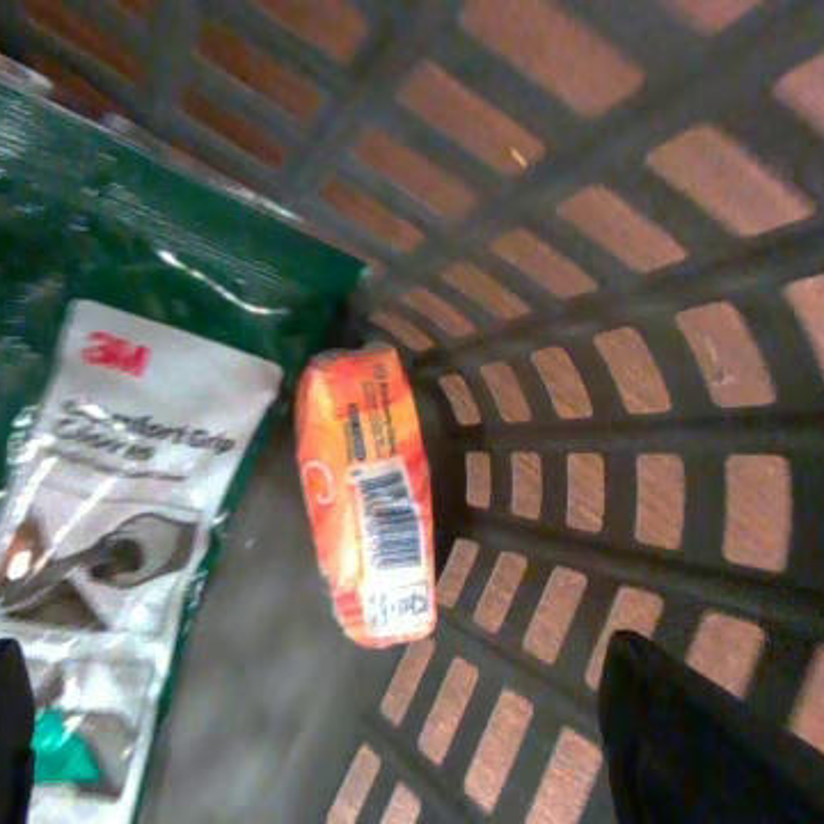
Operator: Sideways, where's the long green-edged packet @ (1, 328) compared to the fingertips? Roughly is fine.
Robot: 3 inches left
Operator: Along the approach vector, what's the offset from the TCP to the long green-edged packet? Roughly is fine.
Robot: ~4 inches
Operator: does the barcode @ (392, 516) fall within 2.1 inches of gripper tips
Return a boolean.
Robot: False
